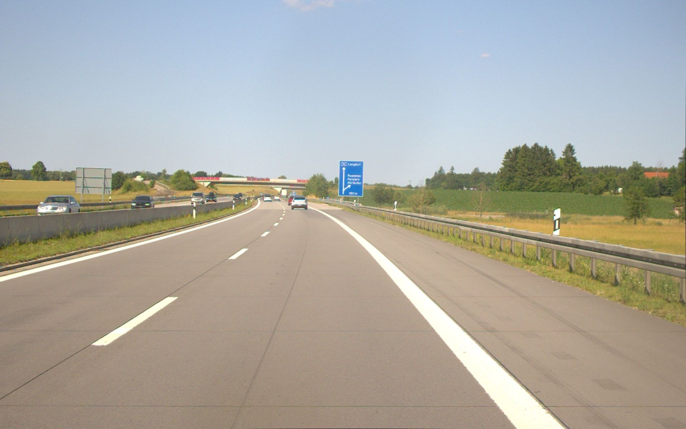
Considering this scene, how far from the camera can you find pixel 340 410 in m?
8.73

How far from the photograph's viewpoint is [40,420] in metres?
8.38

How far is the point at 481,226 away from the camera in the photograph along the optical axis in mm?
40428

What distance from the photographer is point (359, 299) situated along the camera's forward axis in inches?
716

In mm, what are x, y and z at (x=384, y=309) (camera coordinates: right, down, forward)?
(595, 1327, 16573)

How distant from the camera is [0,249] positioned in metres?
28.9

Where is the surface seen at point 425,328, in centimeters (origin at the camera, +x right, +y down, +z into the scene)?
(98, 135, 1415)

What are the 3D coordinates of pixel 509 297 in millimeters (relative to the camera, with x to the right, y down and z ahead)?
(2565, 1318, 18581)

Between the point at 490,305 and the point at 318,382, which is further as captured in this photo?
the point at 490,305

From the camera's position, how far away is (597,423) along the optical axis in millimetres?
8233

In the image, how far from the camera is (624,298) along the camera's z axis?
18514 millimetres

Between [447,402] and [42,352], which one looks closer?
[447,402]

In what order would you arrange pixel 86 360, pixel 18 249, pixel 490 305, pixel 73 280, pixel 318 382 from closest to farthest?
pixel 318 382
pixel 86 360
pixel 490 305
pixel 73 280
pixel 18 249

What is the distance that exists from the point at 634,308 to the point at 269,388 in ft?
27.5

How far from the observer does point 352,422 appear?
8.26 metres

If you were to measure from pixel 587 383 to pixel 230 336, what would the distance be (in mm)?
4610

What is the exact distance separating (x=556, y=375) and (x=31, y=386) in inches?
171

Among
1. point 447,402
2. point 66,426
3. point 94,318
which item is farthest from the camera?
point 94,318

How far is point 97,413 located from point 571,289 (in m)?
12.8

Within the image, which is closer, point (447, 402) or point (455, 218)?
point (447, 402)

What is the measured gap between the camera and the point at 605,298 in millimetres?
18582

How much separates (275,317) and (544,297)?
16.2ft

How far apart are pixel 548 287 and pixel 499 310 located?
4.06 metres
